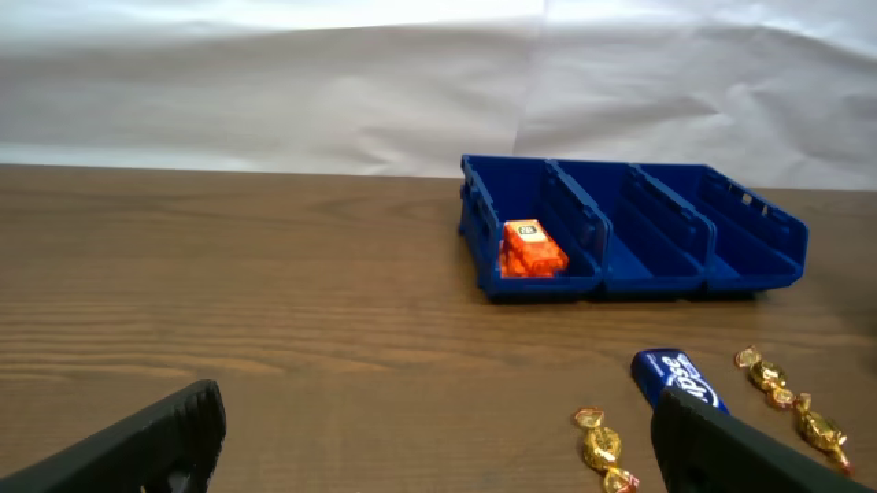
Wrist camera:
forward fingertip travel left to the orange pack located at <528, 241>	11.7 inches
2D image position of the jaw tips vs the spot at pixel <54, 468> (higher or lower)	higher
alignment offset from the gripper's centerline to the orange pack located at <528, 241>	right: 2.8 inches and down: 4.0 inches
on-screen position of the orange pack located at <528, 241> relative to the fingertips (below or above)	above
